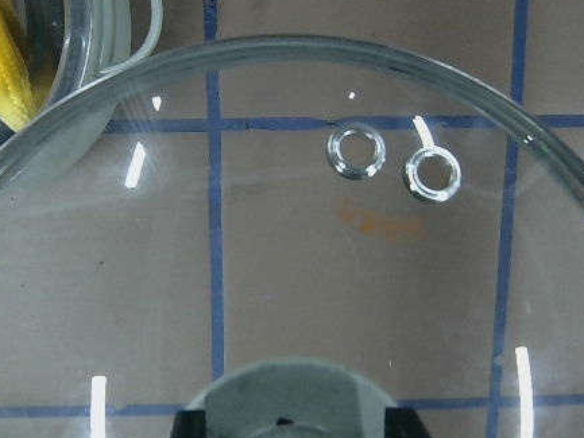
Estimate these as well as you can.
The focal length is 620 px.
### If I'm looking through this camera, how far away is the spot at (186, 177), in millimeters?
471

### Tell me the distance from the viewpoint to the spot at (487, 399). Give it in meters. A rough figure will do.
0.54

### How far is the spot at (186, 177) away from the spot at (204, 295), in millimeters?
97

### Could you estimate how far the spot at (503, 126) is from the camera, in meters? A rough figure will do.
0.20

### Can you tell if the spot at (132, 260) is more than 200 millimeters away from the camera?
yes

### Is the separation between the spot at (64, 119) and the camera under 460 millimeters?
yes

